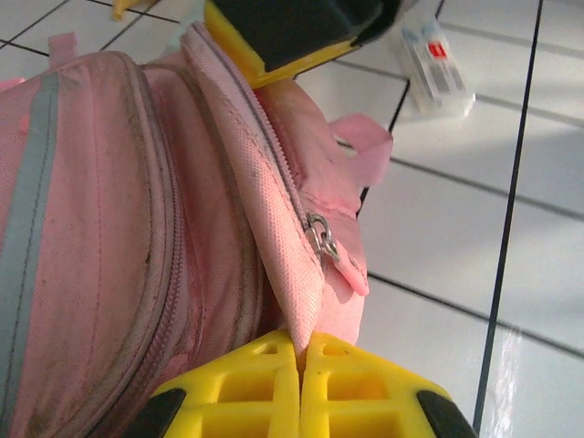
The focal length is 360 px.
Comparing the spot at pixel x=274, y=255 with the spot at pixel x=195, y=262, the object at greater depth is the spot at pixel x=195, y=262.
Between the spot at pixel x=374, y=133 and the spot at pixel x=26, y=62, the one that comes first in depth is the spot at pixel x=374, y=133.
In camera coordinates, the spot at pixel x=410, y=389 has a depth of 6.5 cm.
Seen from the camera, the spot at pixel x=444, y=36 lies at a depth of 33.9 cm.
